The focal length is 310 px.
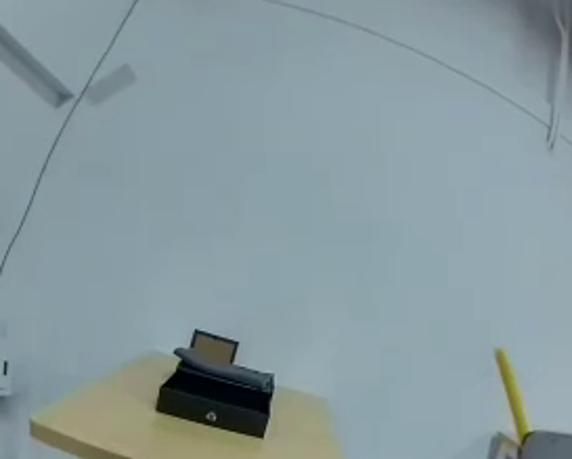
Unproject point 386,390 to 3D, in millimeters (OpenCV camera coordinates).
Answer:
(342, 553, 956)

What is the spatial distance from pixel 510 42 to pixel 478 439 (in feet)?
6.07

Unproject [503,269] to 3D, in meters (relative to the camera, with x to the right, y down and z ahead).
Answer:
(0.841, 0.116, 1.050)

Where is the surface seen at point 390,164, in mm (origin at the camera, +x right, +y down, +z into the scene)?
(367, -245, 1125)

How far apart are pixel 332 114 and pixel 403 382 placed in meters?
1.00

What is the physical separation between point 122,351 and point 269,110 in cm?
96.1

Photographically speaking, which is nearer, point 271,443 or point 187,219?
point 271,443

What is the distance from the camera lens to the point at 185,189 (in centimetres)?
109.7

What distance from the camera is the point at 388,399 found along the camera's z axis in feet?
3.11

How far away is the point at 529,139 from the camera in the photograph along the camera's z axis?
1173 millimetres

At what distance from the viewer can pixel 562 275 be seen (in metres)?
1.05

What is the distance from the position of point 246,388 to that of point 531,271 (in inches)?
46.38

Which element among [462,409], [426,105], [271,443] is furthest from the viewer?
[426,105]

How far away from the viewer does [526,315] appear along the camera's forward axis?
1.01 meters

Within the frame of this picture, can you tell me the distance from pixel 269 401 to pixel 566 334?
1311 millimetres

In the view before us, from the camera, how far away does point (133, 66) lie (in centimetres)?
119.2

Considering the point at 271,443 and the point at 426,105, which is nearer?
the point at 271,443

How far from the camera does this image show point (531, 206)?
110.7 centimetres

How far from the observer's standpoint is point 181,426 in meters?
0.53

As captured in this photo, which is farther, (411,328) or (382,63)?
(382,63)

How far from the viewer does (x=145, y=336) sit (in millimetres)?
997

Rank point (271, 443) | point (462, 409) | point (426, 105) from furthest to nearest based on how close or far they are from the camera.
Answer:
point (426, 105) → point (462, 409) → point (271, 443)

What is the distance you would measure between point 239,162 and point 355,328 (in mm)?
684
